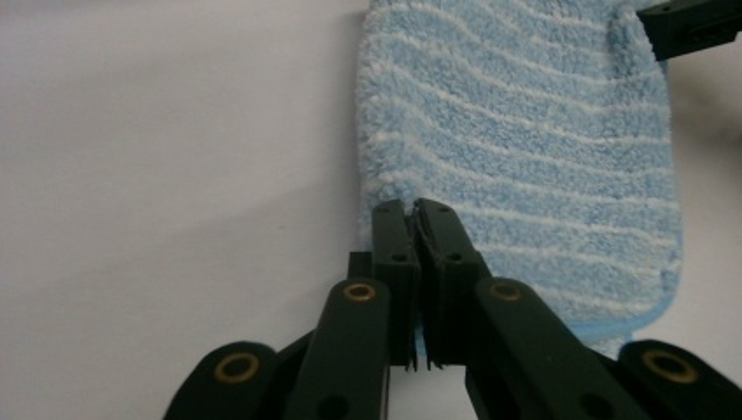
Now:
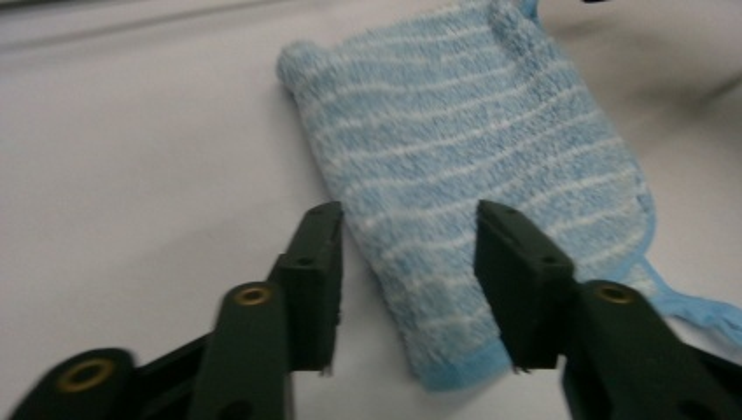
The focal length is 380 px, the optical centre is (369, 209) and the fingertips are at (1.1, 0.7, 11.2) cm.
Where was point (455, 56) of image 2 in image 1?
[546, 43]
